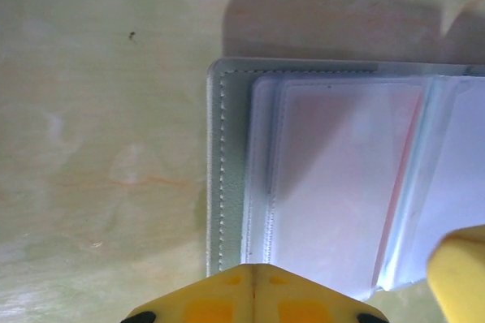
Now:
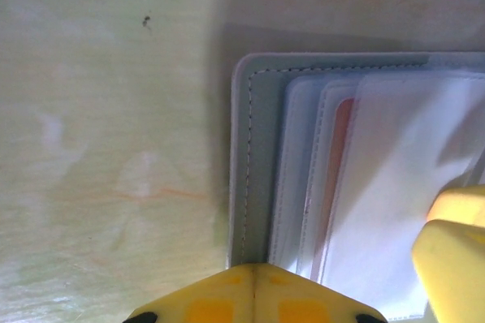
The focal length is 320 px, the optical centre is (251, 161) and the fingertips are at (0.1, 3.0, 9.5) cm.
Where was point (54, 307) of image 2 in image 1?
[55, 282]
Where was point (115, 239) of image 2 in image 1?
[108, 222]
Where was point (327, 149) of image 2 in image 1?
[288, 141]
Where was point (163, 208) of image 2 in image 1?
[149, 194]
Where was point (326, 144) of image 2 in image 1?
[287, 136]
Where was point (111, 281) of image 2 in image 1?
[105, 259]
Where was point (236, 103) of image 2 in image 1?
[210, 97]
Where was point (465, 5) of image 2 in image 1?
[407, 18]
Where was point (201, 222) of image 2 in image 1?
[183, 208]
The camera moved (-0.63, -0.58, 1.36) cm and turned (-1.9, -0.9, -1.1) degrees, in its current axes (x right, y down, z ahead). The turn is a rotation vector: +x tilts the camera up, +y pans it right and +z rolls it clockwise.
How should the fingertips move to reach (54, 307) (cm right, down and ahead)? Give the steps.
Match in image 1: (55, 282)
Lens distortion: small
Corrected for the turn = (55, 282) rotated by (1.9, 0.9, 1.1) degrees = (62, 265)
Parallax in y = 265 - 307 = -42 px
Pixels from centre = 265 - 161 = 104 px
Depth = (focal length * move down - pixels from centre * move ahead) / parallax = (320 * (-0.58) - 104 * 1.36) / (-42) = (-185.6 - 141.44) / (-42) = -327.04 / (-42) = 7.8 cm
Right of the camera = (x - centre x) * depth / focal length = (54 - 251) * 7.8 / 320 = -4.8 cm
Down from the camera = (y - centre y) * depth / focal length = (307 - 161) * 7.8 / 320 = 3.6 cm
Offset = (right, down, depth) - fingertips = (-4.8, 3.6, 7.8) - (0.1, 3.0, 9.5) = (-4.9, 0.6, -1.7) cm
Would the fingertips close on that exact spot? maybe
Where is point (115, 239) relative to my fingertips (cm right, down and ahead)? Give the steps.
Match in image 1: (108, 222)
Lens distortion: small
Corrected for the turn = (108, 222) rotated by (1.9, 0.9, 1.1) degrees = (114, 208)
Parallax in y = 208 - 239 = -31 px
Pixels from centre = 208 - 161 = 47 px
Depth = (focal length * move down - pixels from centre * move ahead) / parallax = (320 * (-0.58) - 47 * 1.36) / (-31) = (-185.6 - 63.92) / (-31) = -249.52 / (-31) = 8.0 cm
Right of the camera = (x - centre x) * depth / focal length = (115 - 251) * 8.0 / 320 = -3.4 cm
Down from the camera = (y - centre y) * depth / focal length = (239 - 161) * 8.0 / 320 = 1.9 cm
Offset = (right, down, depth) - fingertips = (-3.4, 1.9, 8.0) - (0.1, 3.0, 9.5) = (-3.5, -1.1, -1.5) cm
Would the fingertips close on that exact spot? maybe
